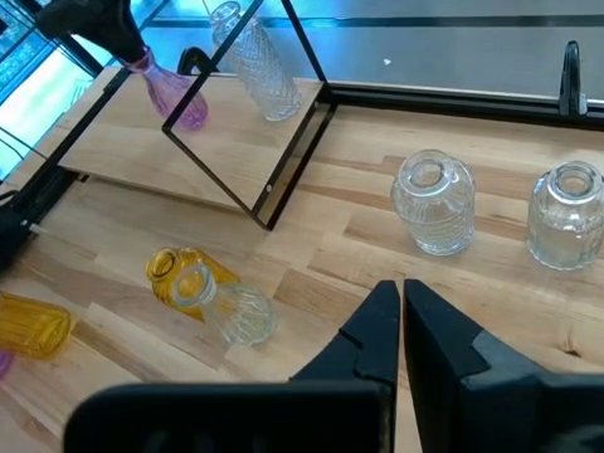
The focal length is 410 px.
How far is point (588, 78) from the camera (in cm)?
149.5
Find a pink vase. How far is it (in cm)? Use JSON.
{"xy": [169, 86], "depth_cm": 50.1}
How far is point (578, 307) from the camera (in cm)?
33.8
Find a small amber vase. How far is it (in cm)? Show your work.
Location: (18, 325)
Edges: (0, 349), (14, 295)
Size in pixels = √((14 − 0)² + (349 − 295)²) = 56 px
Physical size ≈ 5.9 cm
Distance = focal length × physical size ÷ size in pixels = 410 × 5.9 ÷ 56 = 43.2 cm
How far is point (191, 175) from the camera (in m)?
0.511
